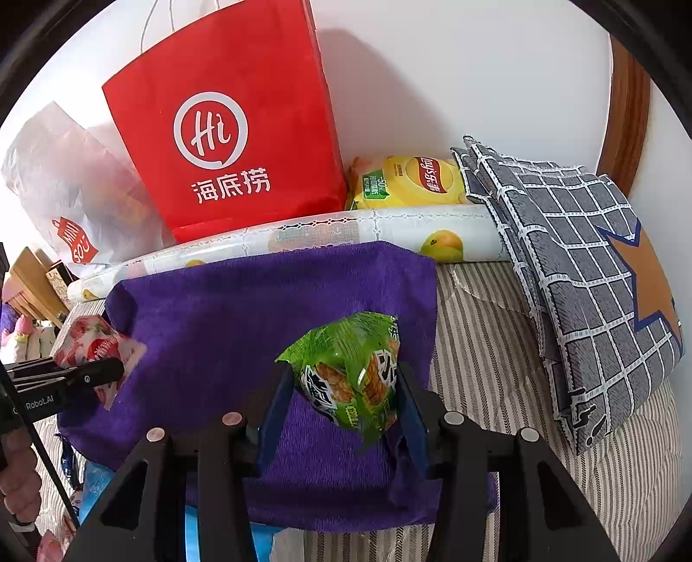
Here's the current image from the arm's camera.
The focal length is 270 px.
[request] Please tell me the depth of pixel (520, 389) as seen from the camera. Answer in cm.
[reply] 16.0 cm
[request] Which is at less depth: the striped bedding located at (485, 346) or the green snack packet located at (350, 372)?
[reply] the green snack packet
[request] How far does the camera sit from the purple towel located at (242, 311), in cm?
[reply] 23.4 cm
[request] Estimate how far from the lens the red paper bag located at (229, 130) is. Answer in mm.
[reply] 190 mm
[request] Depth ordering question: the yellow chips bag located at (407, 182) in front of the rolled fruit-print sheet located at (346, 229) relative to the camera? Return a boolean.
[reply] false
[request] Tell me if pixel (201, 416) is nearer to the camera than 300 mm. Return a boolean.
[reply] true
